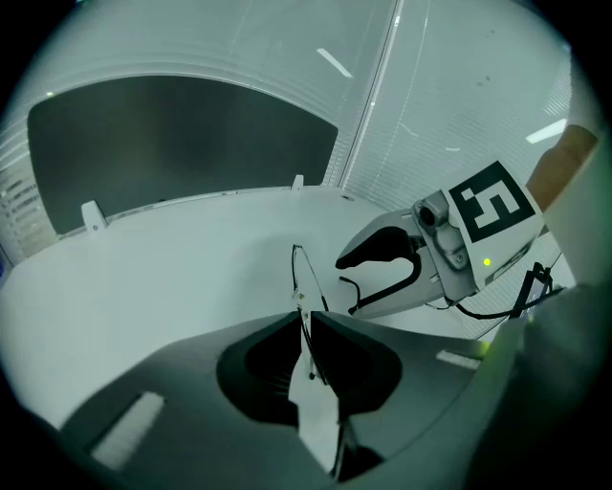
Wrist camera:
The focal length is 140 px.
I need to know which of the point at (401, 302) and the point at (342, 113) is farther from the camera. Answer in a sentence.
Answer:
The more distant is the point at (342, 113).
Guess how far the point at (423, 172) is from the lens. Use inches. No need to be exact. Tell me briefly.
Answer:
About 20 inches.
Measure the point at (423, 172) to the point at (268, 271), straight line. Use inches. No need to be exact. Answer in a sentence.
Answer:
I get 29 inches.
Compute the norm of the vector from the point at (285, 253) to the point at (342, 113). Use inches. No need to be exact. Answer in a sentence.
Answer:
It comes to 25 inches.
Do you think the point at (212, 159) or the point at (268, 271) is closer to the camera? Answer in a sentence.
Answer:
I'd say the point at (268, 271).
